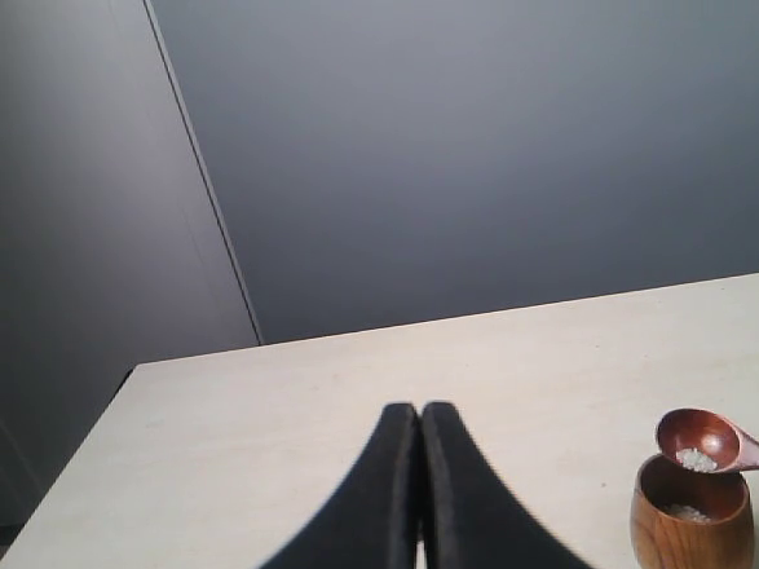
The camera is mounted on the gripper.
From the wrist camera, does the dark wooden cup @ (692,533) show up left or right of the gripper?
right
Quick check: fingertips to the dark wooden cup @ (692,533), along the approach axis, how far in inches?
8.0 inches from the fingertips.
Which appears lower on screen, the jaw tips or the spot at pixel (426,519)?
In the image, the spot at pixel (426,519) appears lower than the jaw tips.
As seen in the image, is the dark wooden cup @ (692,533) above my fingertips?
No.
